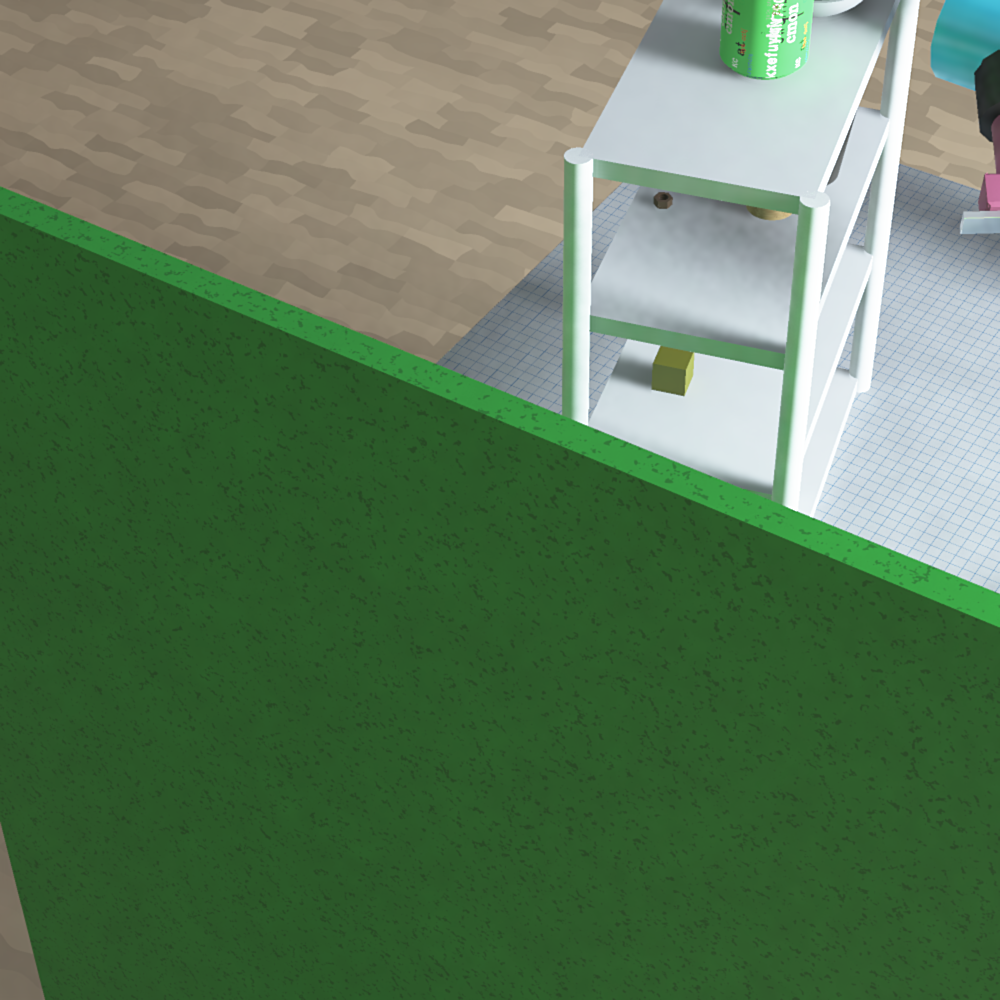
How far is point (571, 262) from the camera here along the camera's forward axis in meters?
1.630

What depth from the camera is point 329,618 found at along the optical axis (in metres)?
1.345

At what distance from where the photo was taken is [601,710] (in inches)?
49.22

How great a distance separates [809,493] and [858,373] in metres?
0.159

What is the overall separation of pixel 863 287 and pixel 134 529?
0.767 meters

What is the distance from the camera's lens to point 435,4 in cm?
397.9

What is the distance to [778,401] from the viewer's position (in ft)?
5.925

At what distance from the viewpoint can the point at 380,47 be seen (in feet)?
12.729

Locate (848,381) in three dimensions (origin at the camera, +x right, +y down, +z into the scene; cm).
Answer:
(30.9, -10.5, 203.4)

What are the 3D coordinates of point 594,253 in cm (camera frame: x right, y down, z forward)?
(9.1, -23.6, 220.1)

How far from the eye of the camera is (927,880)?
118.1 cm

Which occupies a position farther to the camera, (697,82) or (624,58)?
(624,58)

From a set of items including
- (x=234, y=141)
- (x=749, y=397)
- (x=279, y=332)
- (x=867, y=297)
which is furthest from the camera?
(x=234, y=141)

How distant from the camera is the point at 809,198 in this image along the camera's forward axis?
5.050 ft

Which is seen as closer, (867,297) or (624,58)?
(867,297)

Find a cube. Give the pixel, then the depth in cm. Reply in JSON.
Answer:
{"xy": [672, 370], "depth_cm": 179.8}

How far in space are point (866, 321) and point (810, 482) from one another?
16.0 centimetres

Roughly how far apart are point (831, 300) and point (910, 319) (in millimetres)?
246
